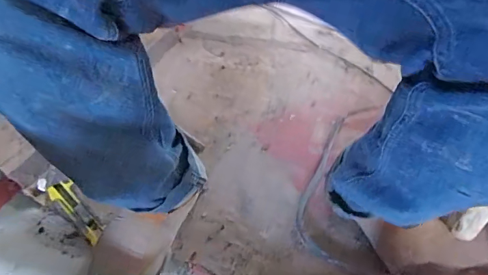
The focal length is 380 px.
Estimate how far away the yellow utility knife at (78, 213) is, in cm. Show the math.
Opposite edges: (53, 184), (96, 243)
Physical size parallel to the image plane ≈ 9.9 cm
Size in pixels = √((96 − 53)² + (243 − 184)²) = 73 px
Distance = focal length × physical size ÷ size in pixels = 380 × 9.9 ÷ 73 = 51.5 cm
